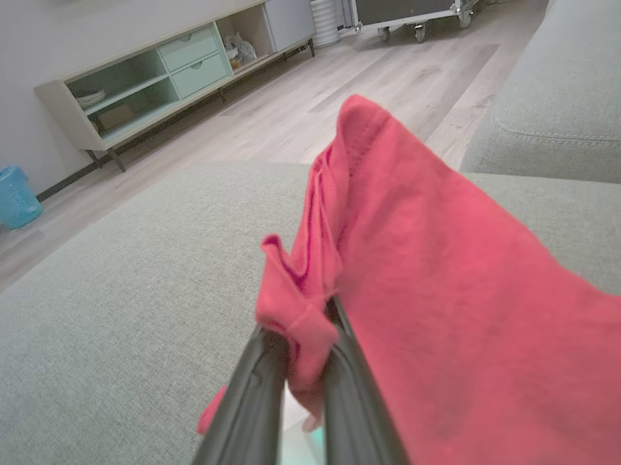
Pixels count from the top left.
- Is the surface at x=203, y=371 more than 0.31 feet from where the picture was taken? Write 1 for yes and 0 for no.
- 1
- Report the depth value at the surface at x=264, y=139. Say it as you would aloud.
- five feet
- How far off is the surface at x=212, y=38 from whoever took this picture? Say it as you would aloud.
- seven feet
